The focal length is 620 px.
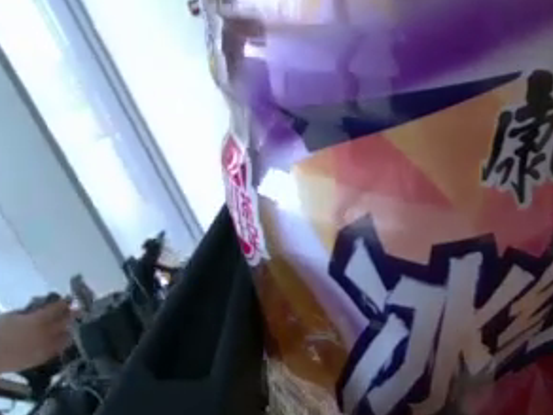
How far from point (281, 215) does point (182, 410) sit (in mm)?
27

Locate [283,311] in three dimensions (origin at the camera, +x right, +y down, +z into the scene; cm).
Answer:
(0.1, 1.5, 8.7)

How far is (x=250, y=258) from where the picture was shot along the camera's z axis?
0.091m

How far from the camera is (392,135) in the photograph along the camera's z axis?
0.065 metres

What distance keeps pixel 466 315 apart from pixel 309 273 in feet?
0.067

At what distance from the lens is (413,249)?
7.1 cm

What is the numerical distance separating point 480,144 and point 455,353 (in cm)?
2.9

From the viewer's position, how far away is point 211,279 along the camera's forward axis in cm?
10.1

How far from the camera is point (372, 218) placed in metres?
0.070

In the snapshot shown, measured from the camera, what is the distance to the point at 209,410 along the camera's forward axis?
0.255 ft

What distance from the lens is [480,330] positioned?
0.249 feet

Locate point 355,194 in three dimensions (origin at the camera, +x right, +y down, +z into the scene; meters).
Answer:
(0.009, -0.001, 0.070)

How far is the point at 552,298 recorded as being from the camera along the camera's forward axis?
7.6 cm

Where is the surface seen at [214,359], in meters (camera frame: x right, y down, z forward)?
(-0.008, 0.021, 0.087)

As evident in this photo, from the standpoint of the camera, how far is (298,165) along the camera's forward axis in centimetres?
7.2

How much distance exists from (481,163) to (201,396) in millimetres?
45

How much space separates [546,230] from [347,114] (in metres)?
0.028
